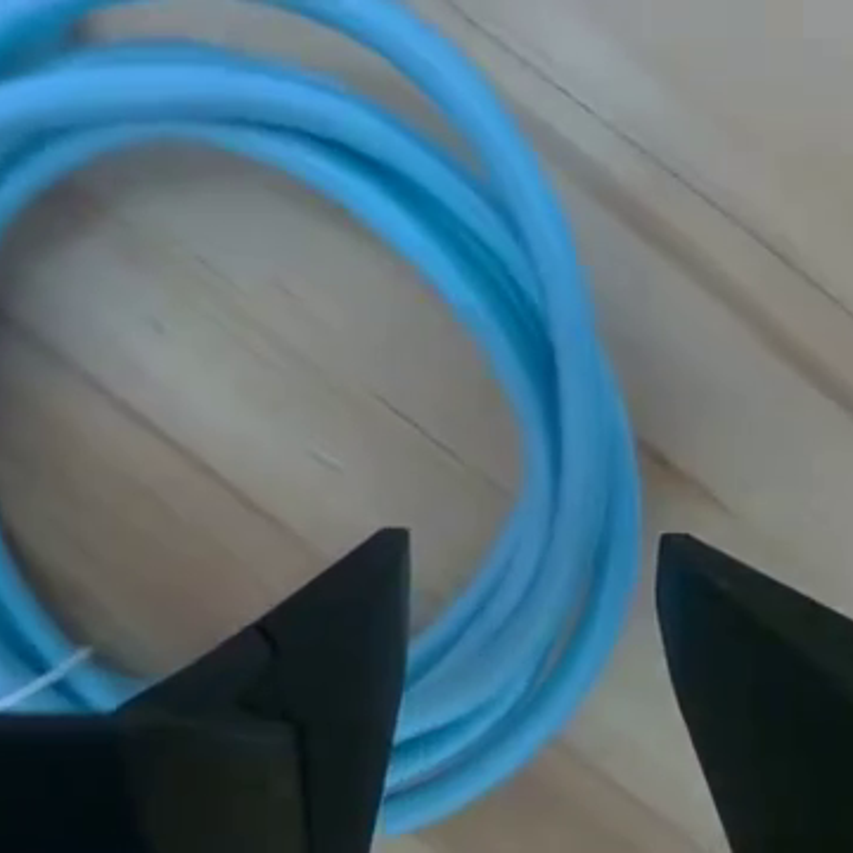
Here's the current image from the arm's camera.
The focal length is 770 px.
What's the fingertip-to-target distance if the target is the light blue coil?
9.5 cm
